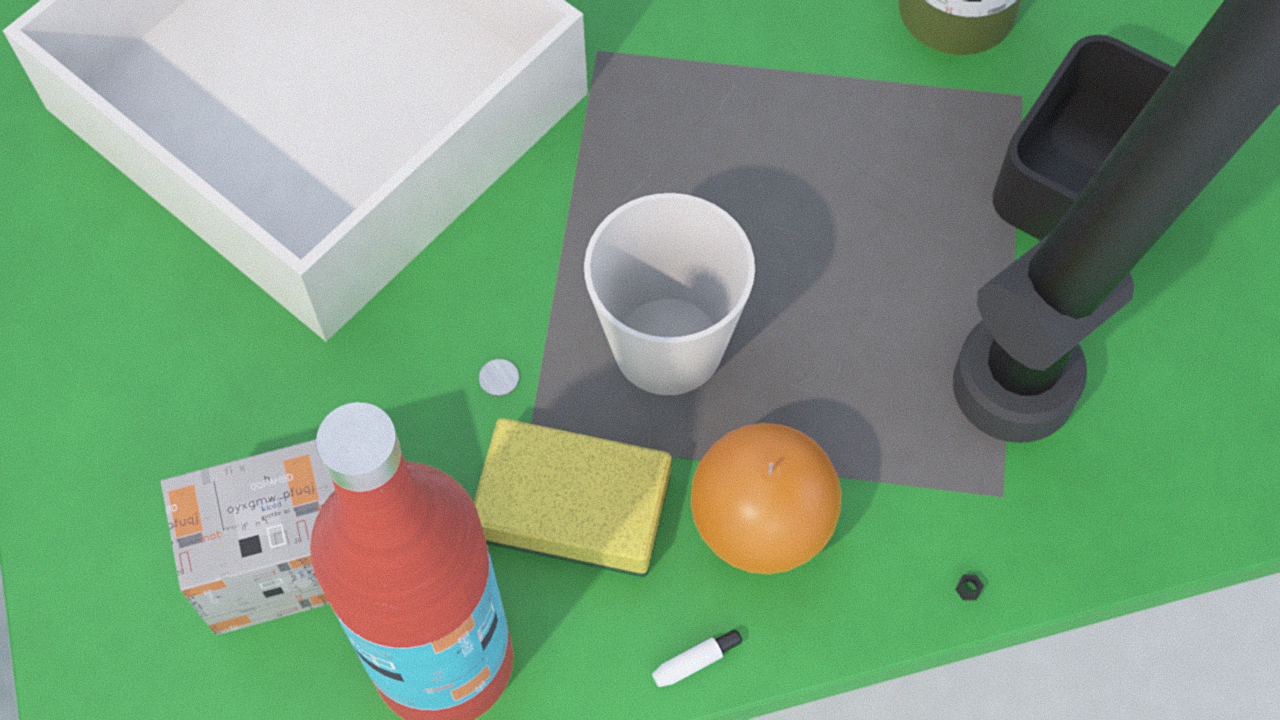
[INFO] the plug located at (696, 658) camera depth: 92.0 centimeters
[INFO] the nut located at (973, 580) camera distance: 94.5 centimeters
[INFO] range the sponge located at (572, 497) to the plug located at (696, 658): 10.9 centimeters
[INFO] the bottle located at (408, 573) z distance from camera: 73.1 centimeters
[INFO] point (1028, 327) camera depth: 87.5 centimeters
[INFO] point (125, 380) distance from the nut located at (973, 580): 49.6 centimeters
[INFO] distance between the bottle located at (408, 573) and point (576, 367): 29.6 centimeters
